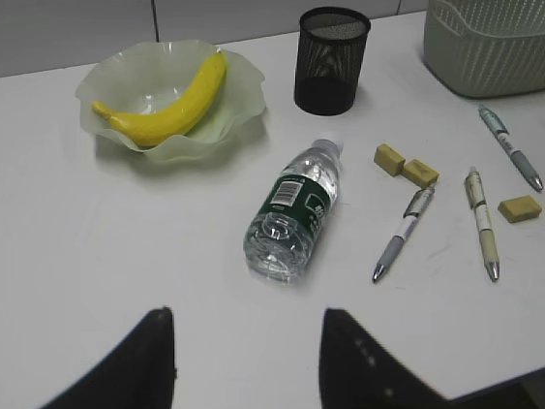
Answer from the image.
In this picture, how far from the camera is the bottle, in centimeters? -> 39.0 cm
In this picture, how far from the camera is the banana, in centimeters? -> 52.1 cm
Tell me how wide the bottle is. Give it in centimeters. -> 5.4 cm
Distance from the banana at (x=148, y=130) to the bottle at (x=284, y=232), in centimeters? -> 21.6 cm
